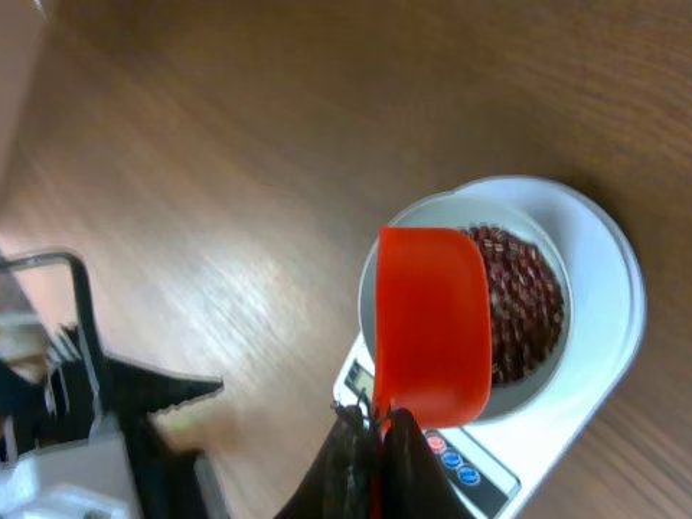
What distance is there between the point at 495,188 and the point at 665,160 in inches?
3.85

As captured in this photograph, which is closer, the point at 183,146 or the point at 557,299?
the point at 557,299

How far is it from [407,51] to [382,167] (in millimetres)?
93

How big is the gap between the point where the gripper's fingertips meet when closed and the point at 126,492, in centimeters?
9.3

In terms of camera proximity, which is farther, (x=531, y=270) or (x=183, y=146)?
(x=183, y=146)

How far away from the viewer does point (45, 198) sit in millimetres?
732

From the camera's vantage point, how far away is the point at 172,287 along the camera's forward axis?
1.742 ft

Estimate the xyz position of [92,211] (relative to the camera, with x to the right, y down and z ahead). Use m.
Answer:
(-0.333, -0.064, 0.645)

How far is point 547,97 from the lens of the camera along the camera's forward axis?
29.7 centimetres

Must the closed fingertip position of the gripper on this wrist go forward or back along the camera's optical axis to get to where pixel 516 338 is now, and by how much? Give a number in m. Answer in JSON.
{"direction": "forward", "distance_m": 0.160}

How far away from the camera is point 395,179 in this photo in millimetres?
364

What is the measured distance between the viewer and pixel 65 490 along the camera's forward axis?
0.478 feet

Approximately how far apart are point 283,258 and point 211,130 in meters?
0.175

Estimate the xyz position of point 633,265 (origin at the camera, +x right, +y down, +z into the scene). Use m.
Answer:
(0.156, 0.003, 0.241)

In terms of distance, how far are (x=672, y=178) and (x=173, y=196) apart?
474 millimetres

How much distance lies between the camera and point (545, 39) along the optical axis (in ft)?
0.981

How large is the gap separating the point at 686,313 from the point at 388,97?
0.844 feet

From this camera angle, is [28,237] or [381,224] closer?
[381,224]

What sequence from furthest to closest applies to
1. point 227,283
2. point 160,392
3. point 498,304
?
point 227,283
point 498,304
point 160,392

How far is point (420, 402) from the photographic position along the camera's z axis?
10.0cm

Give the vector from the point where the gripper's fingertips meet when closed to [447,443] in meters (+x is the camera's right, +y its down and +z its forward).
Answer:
(0.060, 0.088, 0.212)

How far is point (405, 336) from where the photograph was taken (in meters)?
0.102

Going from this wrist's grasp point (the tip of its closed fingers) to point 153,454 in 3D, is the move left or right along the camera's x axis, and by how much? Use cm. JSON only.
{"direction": "left", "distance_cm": 6.8}

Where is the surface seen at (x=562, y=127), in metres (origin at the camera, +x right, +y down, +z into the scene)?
(0.140, -0.085, 0.290)

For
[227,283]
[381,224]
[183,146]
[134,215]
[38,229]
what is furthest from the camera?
[38,229]

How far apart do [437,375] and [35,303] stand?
31.43 inches

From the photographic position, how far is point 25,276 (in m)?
0.761
